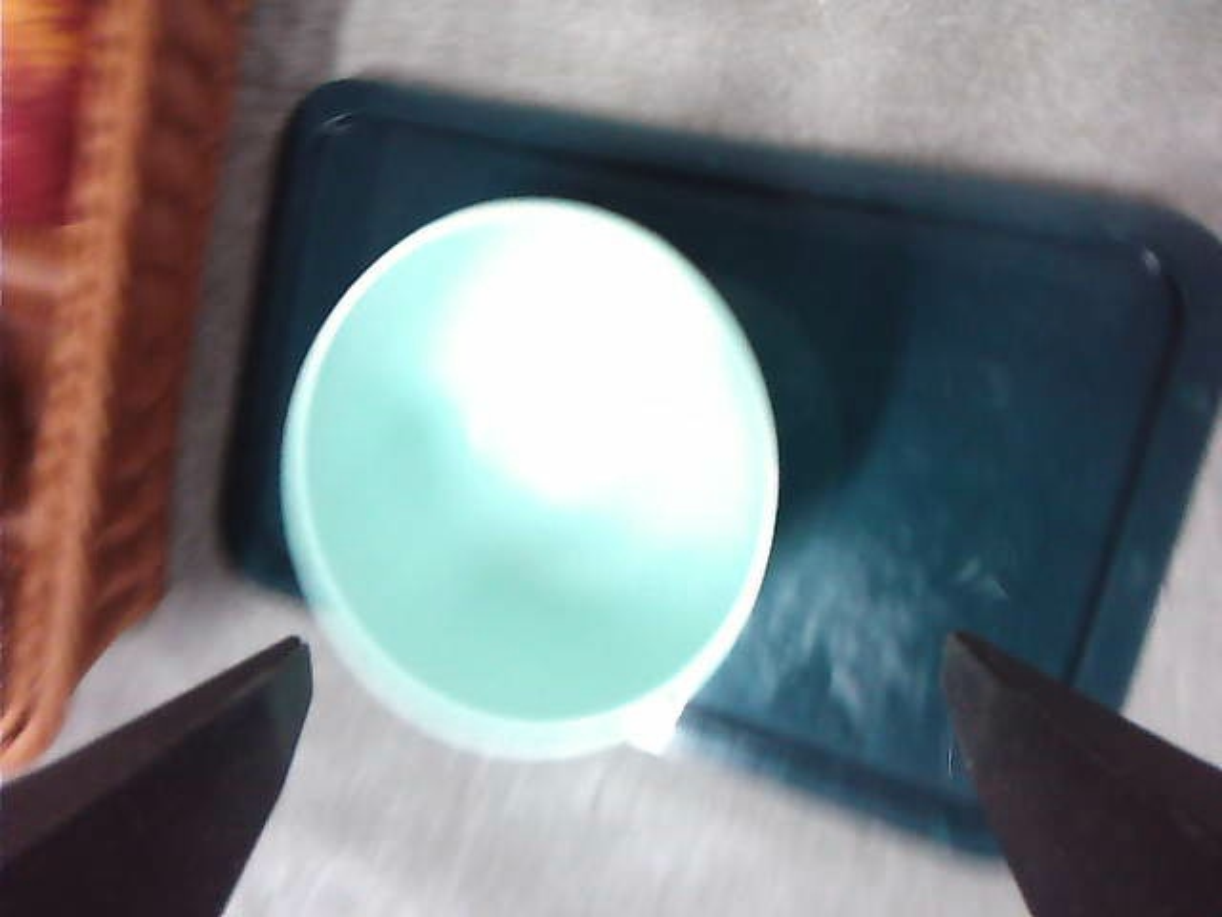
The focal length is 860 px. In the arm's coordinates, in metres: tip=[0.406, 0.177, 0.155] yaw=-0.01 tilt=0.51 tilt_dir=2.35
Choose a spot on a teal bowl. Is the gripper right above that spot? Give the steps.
Teal bowl: pixel (526, 480)
Where the gripper would land: (750, 585)
Error right in the image ≈ -0.074 m
Error up in the image ≈ 0.020 m
Image right, in the arm's axes = (cos(yaw), sin(yaw)) = (cos(-0.01), sin(-0.01)) = (1.000, -0.010)
Image up, in the arm's axes = (-sin(yaw), cos(yaw)) = (0.010, 1.000)
Move = error right * image right + error up * image up = -0.074 * (1.000, -0.010) + 0.020 * (0.010, 1.000) = (-0.074, 0.021) m
Goal = tip + move = (0.406, 0.177) + (-0.074, 0.021) = (0.332, 0.198) m
Distance to move = sqrt((-0.074)^2 + 0.021^2) = 0.077 m
Lined up (within 0.02 m)? 0.077 >= 0.02, so no
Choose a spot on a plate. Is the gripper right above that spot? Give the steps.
Plate: pixel (993, 480)
Where the gripper would land: (750, 585)
Error right in the image ≈ 0.050 m
Error up in the image ≈ 0.023 m
Image right, in the arm's axes = (cos(yaw), sin(yaw)) = (cos(-0.01), sin(-0.01)) = (1.000, -0.010)
Image up, in the arm's axes = (-sin(yaw), cos(yaw)) = (0.010, 1.000)
Move = error right * image right + error up * image up = 0.050 * (1.000, -0.010) + 0.023 * (0.010, 1.000) = (0.050, 0.022) m
Goal = tip + move = (0.406, 0.177) + (0.050, 0.022) = (0.456, 0.199) m
Distance to move = sqrt(0.050^2 + 0.022^2) = 0.055 m
Lined up (within 0.02 m)? 0.055 >= 0.02, so no
